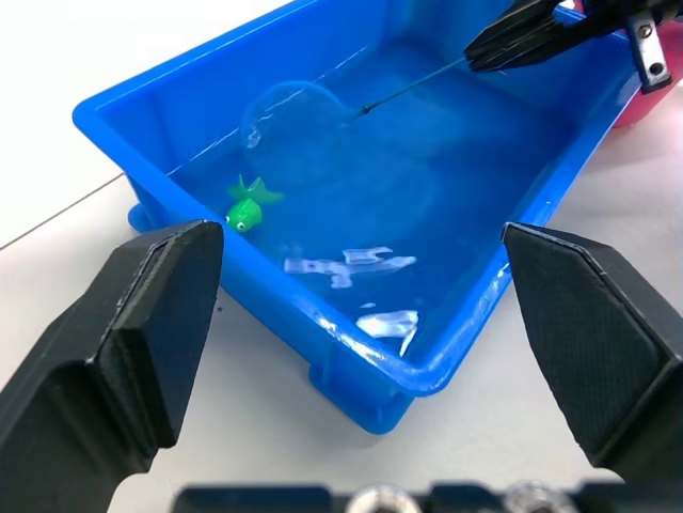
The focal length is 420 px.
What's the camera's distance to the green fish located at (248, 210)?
8.9 in
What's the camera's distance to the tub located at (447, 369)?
5.6 in
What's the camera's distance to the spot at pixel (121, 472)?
2.5 in
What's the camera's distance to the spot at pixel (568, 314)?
2.9 in
